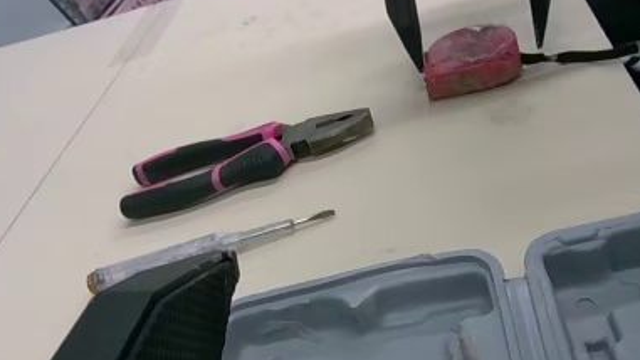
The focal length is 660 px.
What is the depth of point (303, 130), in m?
0.394
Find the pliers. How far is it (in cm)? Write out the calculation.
Pixel: (247, 157)
Edges: (123, 197), (370, 114)
Size in the image = √((370 - 123)² + (197 - 114)²) = 261 px
True size ≈ 15.4 cm
Depth = focal length × true size / size in the image = 660 × 15.4 / 261 = 38.9 cm
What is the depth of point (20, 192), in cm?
46.6
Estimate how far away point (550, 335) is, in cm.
22.4
